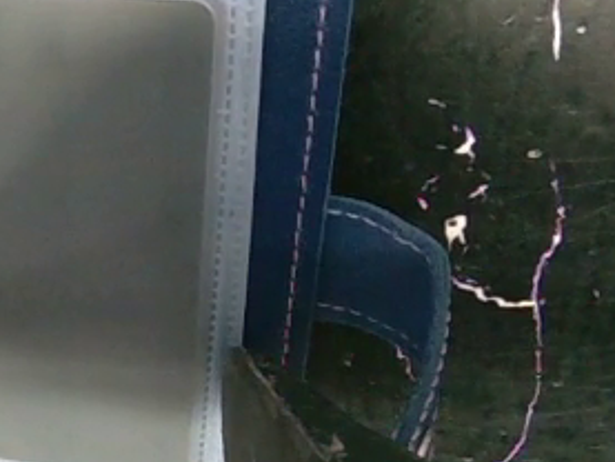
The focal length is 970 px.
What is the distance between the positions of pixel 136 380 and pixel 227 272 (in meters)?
0.026

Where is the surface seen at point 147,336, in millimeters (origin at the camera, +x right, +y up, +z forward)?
(-24, -16, 145)

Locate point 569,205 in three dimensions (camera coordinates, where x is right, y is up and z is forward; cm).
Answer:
(3.4, 0.3, 14.2)

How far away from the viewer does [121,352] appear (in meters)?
0.146

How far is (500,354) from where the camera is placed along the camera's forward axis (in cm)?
15.6

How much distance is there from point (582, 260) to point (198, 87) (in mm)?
61

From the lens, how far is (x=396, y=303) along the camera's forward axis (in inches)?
5.69

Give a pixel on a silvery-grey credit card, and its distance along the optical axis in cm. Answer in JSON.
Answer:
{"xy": [43, 225], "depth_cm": 13.4}

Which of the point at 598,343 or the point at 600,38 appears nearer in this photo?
the point at 600,38

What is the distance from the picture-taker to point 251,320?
0.145m

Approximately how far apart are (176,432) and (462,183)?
0.194ft

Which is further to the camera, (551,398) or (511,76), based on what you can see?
(551,398)

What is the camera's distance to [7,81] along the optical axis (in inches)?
4.79

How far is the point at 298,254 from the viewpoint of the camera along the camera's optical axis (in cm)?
13.9

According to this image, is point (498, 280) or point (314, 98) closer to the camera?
point (314, 98)

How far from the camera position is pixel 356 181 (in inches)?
5.52

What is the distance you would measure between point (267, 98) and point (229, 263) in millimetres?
25

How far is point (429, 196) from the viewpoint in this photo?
0.464 feet
